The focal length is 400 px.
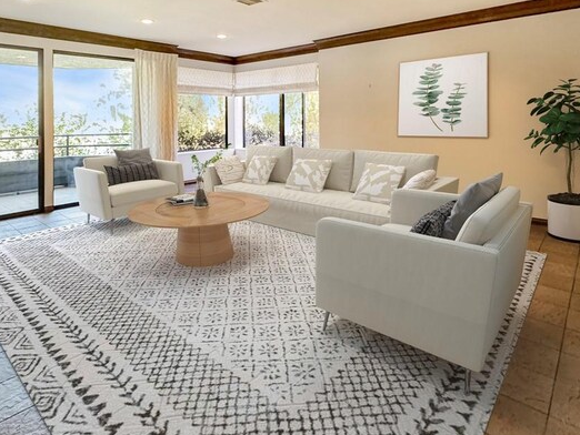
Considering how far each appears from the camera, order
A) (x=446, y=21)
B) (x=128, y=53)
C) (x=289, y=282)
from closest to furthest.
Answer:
1. (x=289, y=282)
2. (x=446, y=21)
3. (x=128, y=53)

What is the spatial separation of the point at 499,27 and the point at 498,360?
12.9 feet

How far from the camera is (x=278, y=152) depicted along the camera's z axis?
200 inches

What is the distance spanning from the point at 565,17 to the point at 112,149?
607 cm

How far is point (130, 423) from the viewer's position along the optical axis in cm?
164

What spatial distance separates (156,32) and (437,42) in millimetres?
3741

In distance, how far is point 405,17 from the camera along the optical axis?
4784 mm

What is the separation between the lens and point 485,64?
15.3 ft

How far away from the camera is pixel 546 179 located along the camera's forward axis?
4.50m

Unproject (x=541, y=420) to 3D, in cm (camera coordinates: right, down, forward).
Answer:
(104, 84, 171)

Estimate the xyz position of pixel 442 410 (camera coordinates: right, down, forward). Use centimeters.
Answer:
(65, 82, 175)

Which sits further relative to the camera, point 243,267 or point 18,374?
point 243,267

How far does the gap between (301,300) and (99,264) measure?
6.06 ft

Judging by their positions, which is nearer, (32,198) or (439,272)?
(439,272)

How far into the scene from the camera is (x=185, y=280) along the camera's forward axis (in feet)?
10.2

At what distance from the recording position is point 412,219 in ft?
10.4

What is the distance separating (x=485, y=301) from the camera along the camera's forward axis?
1696 mm

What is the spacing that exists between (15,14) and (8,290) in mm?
3498

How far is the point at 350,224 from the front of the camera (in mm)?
2066

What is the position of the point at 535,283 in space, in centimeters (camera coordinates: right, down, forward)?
(183, 49, 308)

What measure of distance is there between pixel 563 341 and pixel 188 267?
2624 mm

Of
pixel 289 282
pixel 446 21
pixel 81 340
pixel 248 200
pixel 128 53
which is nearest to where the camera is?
pixel 81 340

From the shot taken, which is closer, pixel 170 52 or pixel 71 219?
pixel 71 219
